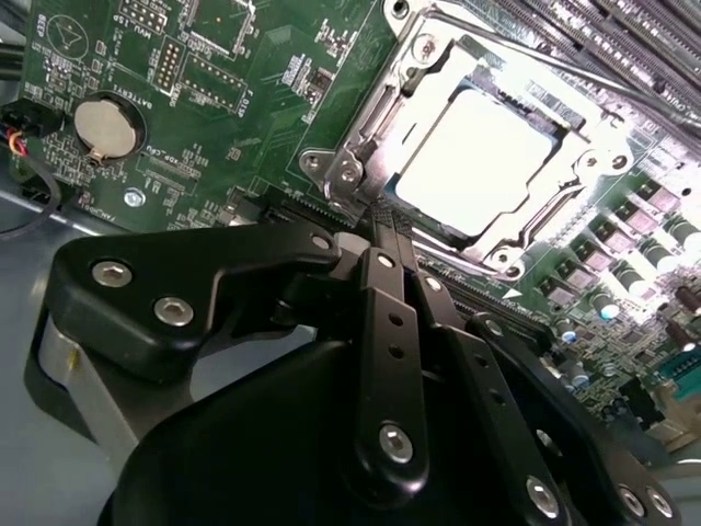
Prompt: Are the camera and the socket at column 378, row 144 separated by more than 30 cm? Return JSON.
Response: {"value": false}

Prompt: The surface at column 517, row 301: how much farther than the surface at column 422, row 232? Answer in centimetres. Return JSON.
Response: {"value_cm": 2.5}

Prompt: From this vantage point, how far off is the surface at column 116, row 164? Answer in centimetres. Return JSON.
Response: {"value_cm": 15.7}

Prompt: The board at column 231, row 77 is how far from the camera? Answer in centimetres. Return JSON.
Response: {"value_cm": 14.0}

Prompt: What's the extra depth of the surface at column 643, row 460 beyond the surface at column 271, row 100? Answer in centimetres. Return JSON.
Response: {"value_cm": 6.7}

